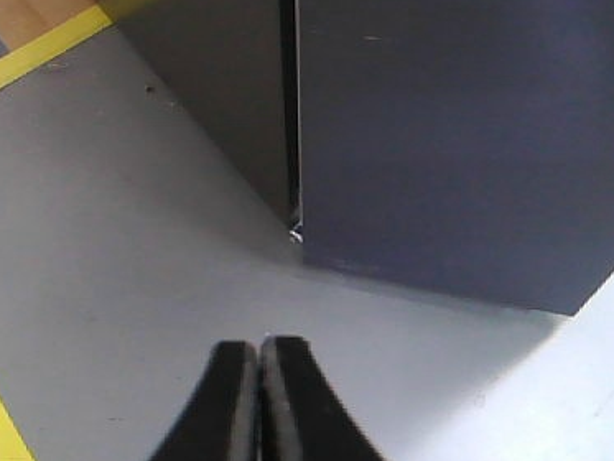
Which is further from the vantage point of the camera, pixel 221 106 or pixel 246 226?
pixel 246 226

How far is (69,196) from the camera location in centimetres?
123.0

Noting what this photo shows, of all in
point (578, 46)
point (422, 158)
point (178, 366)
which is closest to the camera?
point (578, 46)

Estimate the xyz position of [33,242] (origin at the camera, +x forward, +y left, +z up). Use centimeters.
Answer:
(120.4, 41.2, -2.0)

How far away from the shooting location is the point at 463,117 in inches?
27.47

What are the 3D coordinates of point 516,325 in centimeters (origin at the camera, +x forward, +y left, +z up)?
(113.9, -28.5, -12.9)

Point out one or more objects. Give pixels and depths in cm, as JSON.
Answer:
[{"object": "door", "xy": [524, 41], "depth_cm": 58.8}]

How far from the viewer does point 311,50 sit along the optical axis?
0.705 metres

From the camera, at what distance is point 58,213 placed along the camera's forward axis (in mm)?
1221

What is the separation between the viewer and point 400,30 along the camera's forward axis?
635mm

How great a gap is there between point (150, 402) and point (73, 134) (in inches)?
17.65

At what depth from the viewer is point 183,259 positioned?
1.189 metres

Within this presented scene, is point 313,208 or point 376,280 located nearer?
point 313,208

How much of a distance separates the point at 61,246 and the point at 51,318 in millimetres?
111

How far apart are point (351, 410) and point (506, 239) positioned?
0.338m

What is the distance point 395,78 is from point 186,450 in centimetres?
62.0

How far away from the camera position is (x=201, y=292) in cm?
116.9

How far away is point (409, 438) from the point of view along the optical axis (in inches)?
42.65
